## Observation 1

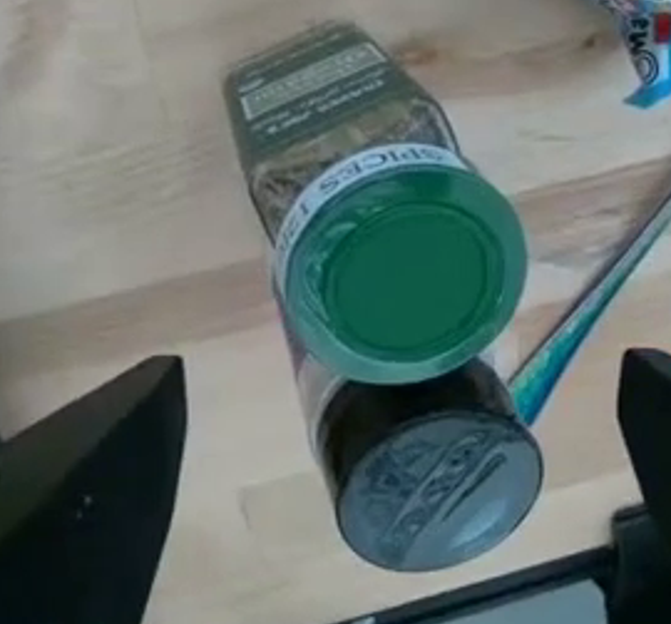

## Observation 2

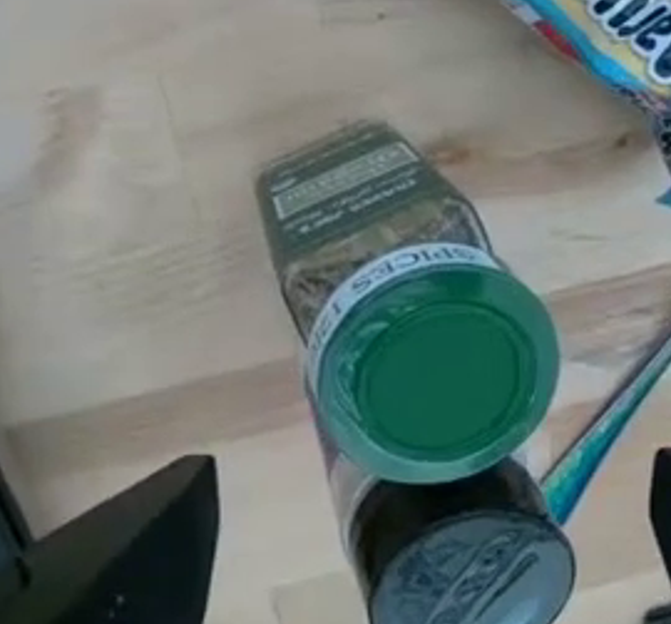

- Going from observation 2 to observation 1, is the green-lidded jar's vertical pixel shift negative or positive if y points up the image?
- positive
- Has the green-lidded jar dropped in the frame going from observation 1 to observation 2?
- yes
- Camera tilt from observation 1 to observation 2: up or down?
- up
